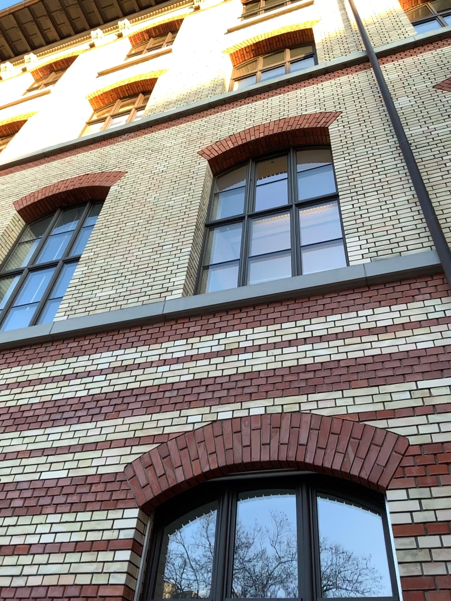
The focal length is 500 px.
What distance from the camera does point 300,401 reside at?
3770 mm

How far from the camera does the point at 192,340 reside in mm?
4590

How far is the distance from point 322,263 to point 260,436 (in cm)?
193

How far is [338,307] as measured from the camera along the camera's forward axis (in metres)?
4.31

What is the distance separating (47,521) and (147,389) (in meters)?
1.25

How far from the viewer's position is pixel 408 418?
11.0 ft

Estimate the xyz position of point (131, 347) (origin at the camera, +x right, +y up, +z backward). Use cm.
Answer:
(-90, -51, -482)

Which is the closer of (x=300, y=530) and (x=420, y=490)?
(x=420, y=490)

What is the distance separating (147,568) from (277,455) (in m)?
1.24

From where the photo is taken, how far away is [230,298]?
4750 mm

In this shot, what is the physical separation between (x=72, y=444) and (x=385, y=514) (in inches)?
98.4

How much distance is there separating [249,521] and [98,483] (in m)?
1.56

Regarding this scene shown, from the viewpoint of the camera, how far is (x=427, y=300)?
156 inches

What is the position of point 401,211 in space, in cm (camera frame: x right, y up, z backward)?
(175, 83, -495)

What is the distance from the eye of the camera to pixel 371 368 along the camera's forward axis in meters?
3.75

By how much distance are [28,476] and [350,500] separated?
256 cm

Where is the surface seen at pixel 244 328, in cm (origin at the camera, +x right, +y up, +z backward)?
(18, -31, -449)

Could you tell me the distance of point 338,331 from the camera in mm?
4125

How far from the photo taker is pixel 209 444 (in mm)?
3760
